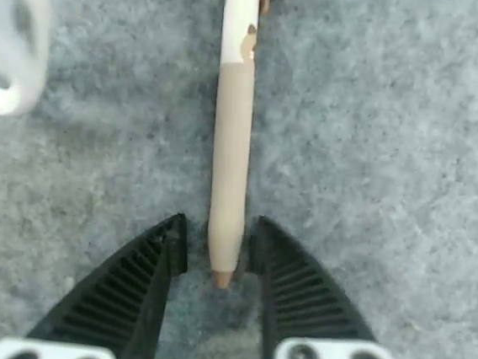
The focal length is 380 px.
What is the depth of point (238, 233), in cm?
11.5
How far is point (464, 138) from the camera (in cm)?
14.2
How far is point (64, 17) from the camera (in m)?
0.11
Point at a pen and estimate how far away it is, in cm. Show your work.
Location: (231, 152)
Opposite edges: (214, 124), (249, 127)
Size in the image = sqrt((249 - 214)^2 + (127 - 124)^2) = 35 px
Actual size: about 1.1 cm
Depth = focal length * actual size / size in the image = 380 * 1.1 / 35 = 11.9 cm
